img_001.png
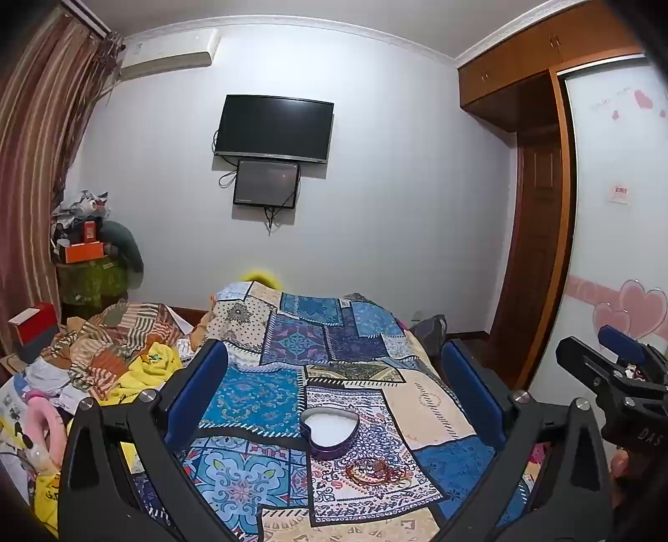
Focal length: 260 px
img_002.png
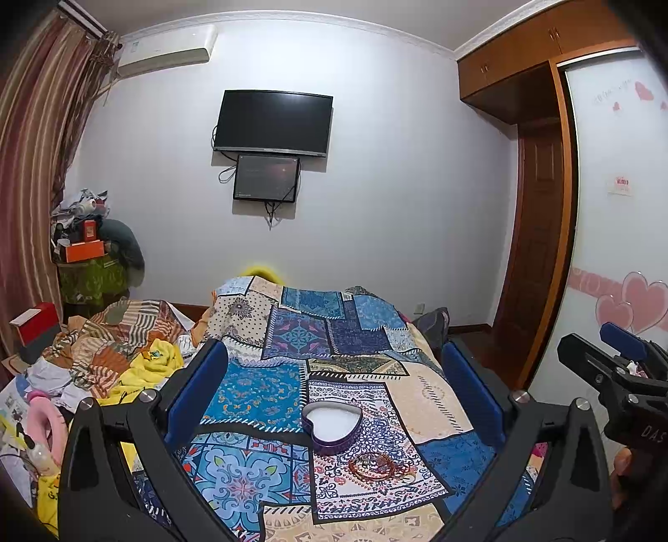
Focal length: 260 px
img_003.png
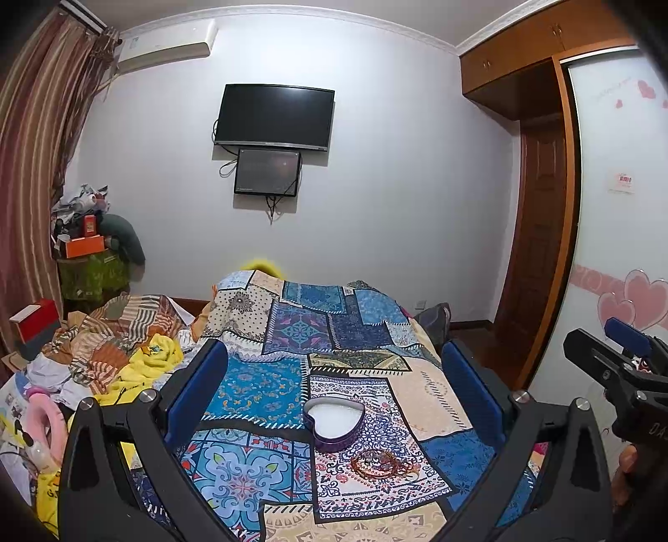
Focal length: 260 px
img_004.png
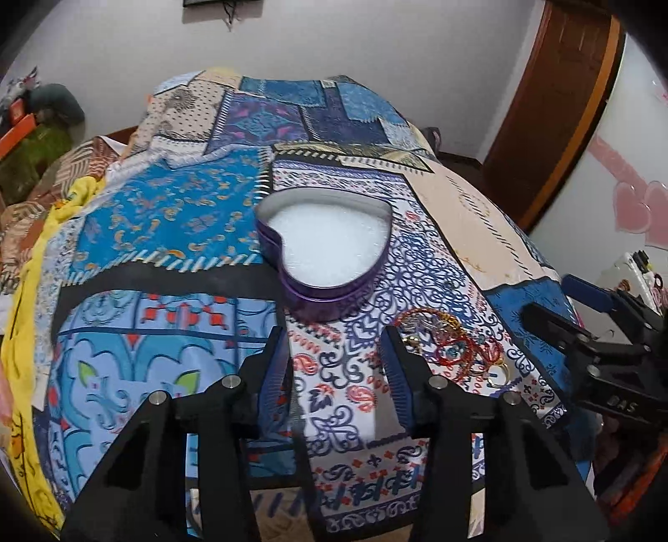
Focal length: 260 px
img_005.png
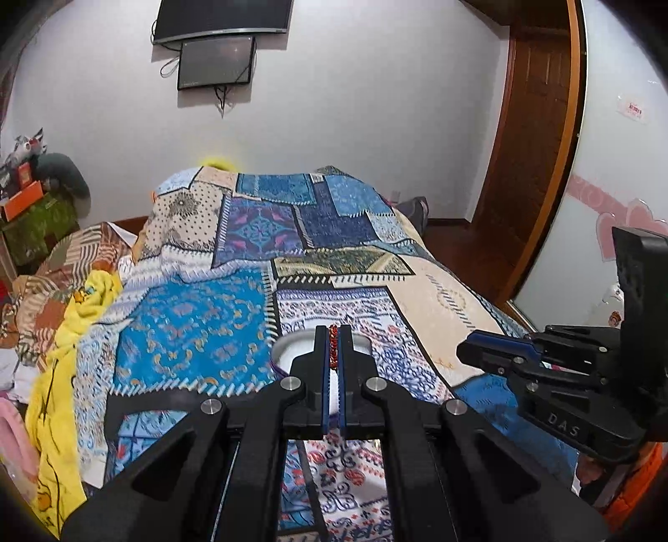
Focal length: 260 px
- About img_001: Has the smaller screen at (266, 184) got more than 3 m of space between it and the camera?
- no
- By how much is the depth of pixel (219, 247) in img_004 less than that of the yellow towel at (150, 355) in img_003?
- 0.36 m
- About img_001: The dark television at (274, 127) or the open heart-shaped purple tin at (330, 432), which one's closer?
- the open heart-shaped purple tin
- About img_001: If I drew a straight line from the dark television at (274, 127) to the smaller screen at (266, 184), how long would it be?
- 0.38 m
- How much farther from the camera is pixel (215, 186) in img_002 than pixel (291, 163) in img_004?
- 1.22 m
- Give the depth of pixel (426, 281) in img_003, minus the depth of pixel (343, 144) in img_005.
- 0.47 m
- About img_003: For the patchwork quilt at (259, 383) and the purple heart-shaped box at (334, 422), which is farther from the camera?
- the patchwork quilt
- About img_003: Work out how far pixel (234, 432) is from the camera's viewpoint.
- 0.30 m
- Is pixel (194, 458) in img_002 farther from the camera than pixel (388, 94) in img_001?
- no
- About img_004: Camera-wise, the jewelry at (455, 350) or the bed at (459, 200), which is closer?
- the jewelry
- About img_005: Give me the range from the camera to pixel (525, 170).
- 1.39 m
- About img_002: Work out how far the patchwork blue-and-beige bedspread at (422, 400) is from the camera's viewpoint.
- 0.47 m
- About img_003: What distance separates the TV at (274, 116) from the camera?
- 1.37 m
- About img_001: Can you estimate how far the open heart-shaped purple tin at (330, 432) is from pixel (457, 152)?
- 2.08 m
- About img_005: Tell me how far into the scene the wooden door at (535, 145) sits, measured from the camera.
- 1.26 m
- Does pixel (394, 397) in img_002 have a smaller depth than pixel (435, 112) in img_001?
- yes
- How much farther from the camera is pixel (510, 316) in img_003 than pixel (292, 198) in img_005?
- 1.06 m
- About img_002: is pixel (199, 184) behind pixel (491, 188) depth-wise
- no
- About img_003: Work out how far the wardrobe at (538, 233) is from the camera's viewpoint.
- 1.57 m
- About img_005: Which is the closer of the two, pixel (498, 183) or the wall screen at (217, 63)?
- the wall screen at (217, 63)
